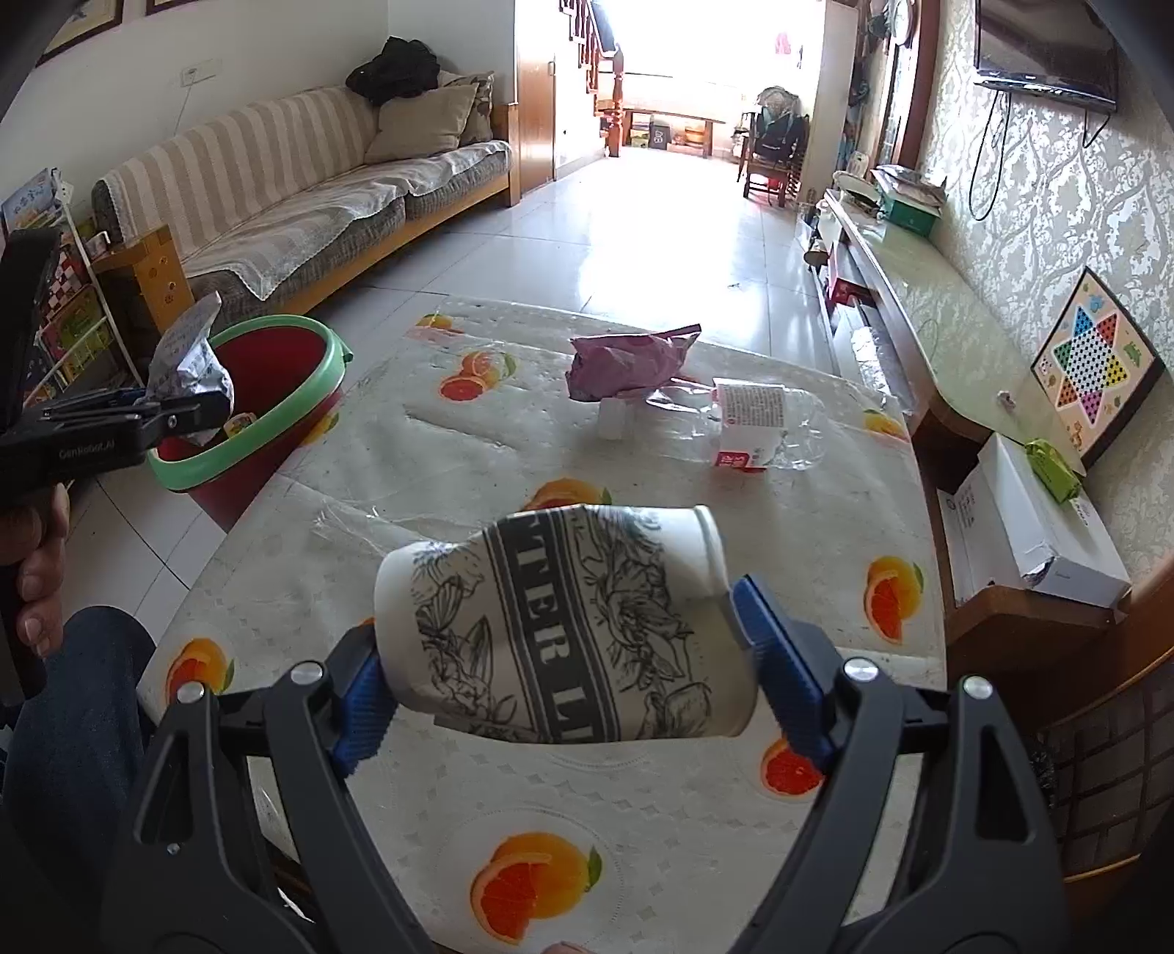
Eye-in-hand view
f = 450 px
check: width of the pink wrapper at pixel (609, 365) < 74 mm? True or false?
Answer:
true
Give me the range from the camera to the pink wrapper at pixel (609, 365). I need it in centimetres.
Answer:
The camera is 33.1 cm from the pink wrapper at pixel (609, 365).
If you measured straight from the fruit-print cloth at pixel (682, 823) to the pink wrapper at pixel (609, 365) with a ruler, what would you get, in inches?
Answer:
approx 11.9 in
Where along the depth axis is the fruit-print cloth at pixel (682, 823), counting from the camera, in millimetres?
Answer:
I'd say 170 mm.
